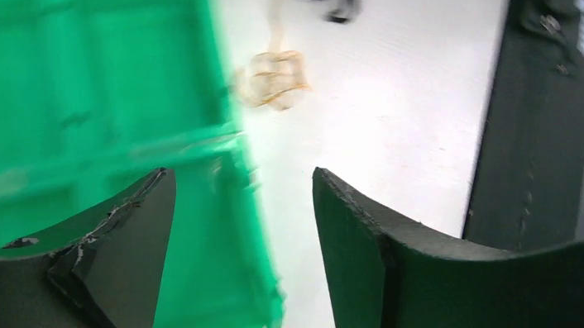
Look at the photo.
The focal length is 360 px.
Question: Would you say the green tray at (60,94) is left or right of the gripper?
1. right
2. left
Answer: 2.

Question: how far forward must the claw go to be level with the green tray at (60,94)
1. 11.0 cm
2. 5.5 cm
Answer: 1.

